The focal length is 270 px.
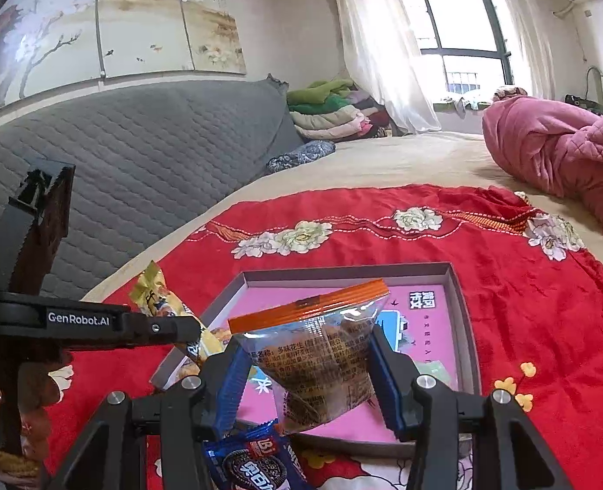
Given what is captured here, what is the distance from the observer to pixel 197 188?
95.0 cm

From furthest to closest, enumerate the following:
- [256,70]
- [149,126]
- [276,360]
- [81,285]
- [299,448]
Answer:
[256,70] → [149,126] → [81,285] → [299,448] → [276,360]

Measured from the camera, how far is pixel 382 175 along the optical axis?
804 millimetres

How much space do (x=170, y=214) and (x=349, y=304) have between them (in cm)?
86.6

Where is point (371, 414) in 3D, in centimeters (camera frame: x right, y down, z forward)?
(5.6, 13.6, 17.9)

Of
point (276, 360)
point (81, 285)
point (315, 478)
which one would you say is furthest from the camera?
point (81, 285)

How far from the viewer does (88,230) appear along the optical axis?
0.559 meters

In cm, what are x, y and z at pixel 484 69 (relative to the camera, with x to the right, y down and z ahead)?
(229.1, -230.9, 224.3)

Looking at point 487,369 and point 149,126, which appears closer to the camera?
point 487,369

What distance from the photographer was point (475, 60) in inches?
87.81

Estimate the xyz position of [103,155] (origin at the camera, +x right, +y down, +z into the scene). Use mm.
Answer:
(-598, -281, 609)

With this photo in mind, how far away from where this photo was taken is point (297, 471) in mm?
130

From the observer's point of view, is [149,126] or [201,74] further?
[201,74]

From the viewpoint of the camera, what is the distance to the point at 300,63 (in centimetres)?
217.5

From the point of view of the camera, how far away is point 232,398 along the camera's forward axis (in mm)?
79

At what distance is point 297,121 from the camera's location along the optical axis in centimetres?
180.9

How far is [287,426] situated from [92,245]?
72.9cm

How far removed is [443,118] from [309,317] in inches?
114.68

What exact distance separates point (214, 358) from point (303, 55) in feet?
9.505

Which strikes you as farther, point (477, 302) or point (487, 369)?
point (477, 302)

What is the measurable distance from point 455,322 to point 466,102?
2846 millimetres

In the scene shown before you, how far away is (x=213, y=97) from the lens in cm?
109.7

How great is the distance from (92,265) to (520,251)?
0.928m
